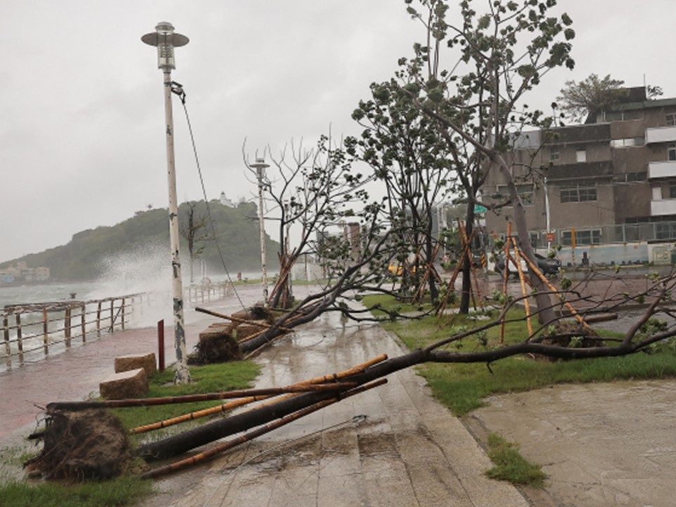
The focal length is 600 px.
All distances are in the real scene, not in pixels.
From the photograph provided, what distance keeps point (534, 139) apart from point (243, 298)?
27364 mm

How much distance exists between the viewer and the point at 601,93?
43.9 metres

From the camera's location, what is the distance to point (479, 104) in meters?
13.0

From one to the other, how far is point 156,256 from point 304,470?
65461 millimetres

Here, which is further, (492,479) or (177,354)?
(177,354)

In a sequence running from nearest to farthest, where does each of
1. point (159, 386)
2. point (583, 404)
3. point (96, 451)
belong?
point (96, 451), point (583, 404), point (159, 386)

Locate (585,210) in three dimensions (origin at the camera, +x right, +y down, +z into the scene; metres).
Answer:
(18.23, -3.19, 43.24)

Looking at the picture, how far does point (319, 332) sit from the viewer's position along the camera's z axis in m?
15.8

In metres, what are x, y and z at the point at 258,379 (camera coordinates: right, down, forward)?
(-1.21, 1.94, 9.40)

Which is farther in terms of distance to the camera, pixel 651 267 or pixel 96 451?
pixel 651 267

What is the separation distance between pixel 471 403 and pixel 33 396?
6962mm

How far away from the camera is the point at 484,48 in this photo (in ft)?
41.1

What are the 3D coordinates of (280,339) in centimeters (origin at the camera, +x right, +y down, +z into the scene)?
(-136, 205, 1456)

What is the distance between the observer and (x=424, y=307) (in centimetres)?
1739

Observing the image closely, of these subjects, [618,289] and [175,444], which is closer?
[175,444]

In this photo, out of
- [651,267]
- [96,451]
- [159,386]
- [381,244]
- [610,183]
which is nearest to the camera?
[96,451]

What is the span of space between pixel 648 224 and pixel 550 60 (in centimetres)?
2980

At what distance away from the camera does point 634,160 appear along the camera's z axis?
43.5 m

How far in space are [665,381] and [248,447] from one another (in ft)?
16.0

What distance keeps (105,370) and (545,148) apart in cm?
3775

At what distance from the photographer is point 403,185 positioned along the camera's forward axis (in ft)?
67.3

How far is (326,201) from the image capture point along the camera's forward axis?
21.2 m

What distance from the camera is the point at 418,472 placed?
472 cm
